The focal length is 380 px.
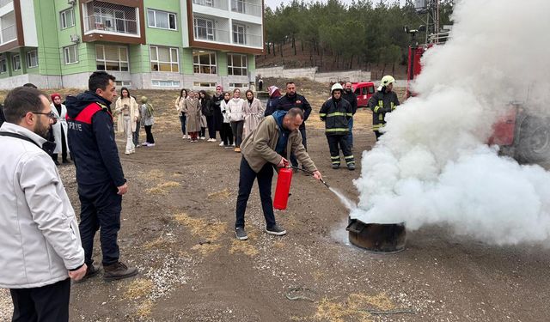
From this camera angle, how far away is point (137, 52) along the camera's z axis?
2591 cm

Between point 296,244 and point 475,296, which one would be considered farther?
point 296,244

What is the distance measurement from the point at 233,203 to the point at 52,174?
4.22 meters

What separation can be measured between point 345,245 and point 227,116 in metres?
6.80

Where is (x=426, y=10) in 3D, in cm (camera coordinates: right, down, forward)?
(582, -577, 1470)

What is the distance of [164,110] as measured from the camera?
1948 cm

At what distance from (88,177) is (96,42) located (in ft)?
79.4

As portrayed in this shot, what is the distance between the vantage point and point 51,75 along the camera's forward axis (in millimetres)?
26406

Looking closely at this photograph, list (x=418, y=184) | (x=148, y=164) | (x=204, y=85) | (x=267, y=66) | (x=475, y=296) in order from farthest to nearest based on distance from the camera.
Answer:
(x=267, y=66)
(x=204, y=85)
(x=148, y=164)
(x=418, y=184)
(x=475, y=296)

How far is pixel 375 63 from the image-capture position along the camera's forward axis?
48.8 meters

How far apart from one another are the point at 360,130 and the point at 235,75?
1826 centimetres

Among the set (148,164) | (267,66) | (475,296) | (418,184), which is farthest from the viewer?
(267,66)

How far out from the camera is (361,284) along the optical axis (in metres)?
3.72

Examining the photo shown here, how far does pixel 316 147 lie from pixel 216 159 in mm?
3455

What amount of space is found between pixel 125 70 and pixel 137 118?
58.9ft

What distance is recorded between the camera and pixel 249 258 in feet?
14.0

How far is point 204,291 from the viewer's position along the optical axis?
3637mm

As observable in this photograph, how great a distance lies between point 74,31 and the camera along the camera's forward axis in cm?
2491

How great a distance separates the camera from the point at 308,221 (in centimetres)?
543

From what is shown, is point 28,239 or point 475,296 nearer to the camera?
point 28,239

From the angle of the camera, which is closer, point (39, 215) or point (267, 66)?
point (39, 215)

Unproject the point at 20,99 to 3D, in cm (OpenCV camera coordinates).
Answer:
(-138, -33, 207)

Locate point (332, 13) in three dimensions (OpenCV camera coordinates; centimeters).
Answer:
(879, -2273, 5897)
